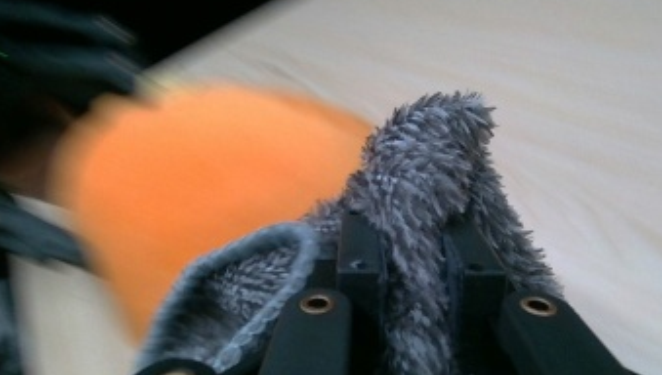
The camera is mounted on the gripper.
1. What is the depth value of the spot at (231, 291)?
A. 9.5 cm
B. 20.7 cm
A
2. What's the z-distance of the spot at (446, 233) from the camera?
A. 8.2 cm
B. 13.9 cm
A
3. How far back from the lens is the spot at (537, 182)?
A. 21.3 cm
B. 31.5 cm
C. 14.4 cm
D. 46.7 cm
A
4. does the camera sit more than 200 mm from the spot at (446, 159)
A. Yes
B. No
B
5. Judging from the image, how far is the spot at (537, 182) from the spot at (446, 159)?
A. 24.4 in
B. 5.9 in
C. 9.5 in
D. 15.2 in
B
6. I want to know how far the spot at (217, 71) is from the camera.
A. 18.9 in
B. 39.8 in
A
